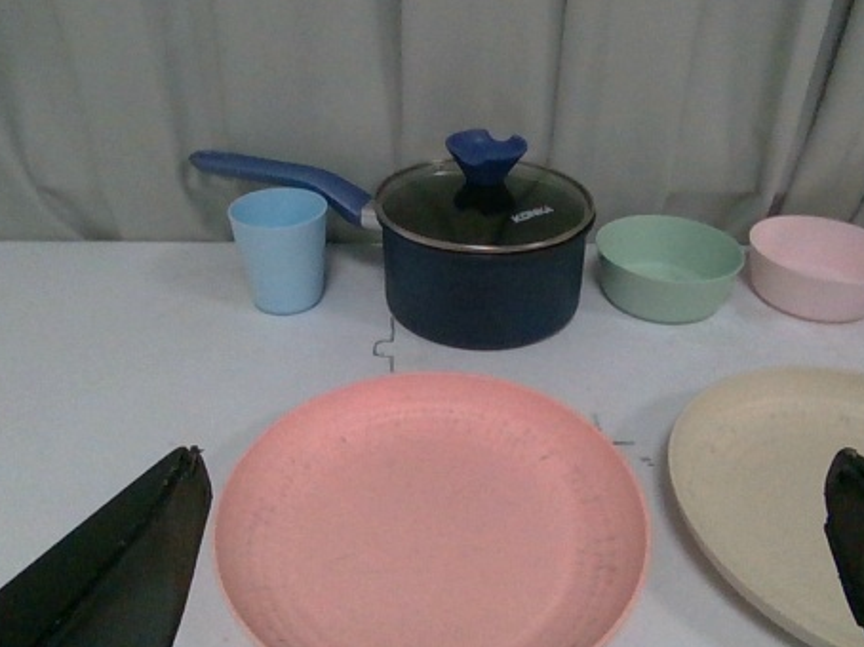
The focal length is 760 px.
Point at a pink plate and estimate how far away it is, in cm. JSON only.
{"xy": [432, 537], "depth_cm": 41.7}
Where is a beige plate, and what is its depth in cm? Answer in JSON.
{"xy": [775, 484], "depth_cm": 44.3}
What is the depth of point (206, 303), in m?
0.635
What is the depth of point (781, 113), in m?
0.625
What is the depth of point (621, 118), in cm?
62.8
